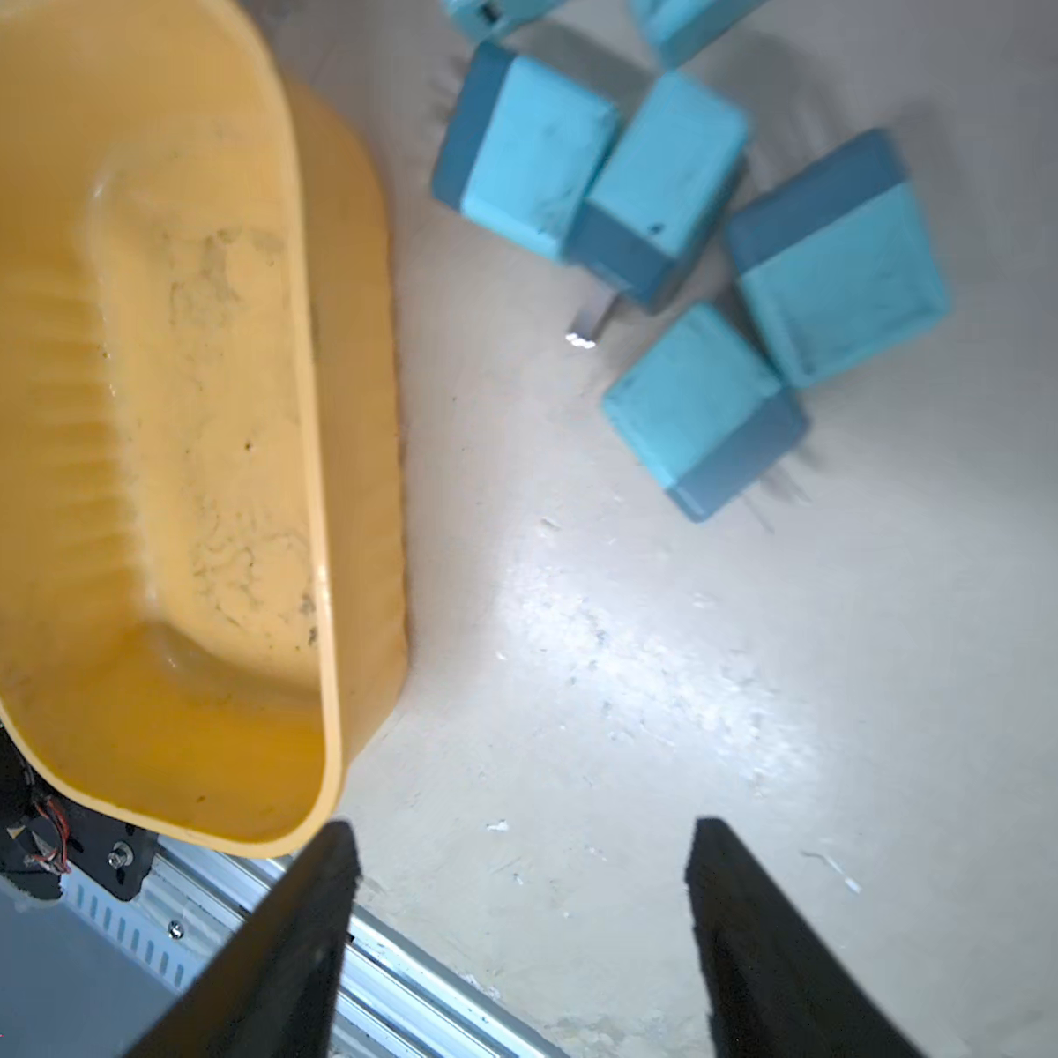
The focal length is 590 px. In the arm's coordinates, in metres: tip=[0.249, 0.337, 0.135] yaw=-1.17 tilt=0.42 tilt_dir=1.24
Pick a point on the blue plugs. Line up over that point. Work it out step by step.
Blue plugs: pixel (677, 182)
Going straight down, the gripper lands at: (636, 614)
Error right in the picture ≈ 0.011 m
Error up in the picture ≈ 0.115 m
Picture right, in the arm's axes = (cos(yaw), sin(yaw)) = (cos(-1.17), sin(-1.17)) = (0.390, -0.921)
Picture up, in the arm's axes = (-sin(yaw), cos(yaw)) = (0.921, 0.390)
Move = error right × picture right + error up × picture up = 0.011 × (0.390, -0.921) + 0.115 × (0.921, 0.390) = (0.110, 0.035) m
Goal = tip + move = (0.249, 0.337) + (0.110, 0.035) = (0.359, 0.372) m
Distance to move = √(0.110² + 0.035²) = 0.115 m
Lined up already (within 0.02 m)? 0.115 ≥ 0.02, so no
